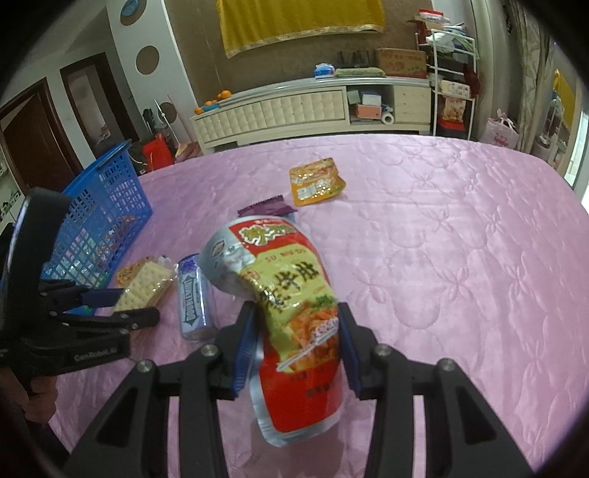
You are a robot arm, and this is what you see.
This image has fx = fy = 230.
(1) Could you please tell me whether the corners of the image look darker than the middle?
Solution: Yes, the corners are darker.
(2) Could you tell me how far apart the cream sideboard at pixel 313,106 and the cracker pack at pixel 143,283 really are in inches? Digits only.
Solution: 57.7
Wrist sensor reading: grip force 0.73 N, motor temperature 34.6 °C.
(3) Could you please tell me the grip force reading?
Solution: 0.73 N
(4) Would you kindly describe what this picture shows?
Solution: A black gripper holds a shiny food packet above a bed or table with a quilted cover, with other packets, a basket and a sideboard behind it.
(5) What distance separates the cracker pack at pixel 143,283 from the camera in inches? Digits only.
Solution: 7.0
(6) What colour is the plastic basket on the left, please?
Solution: The basket is blue.
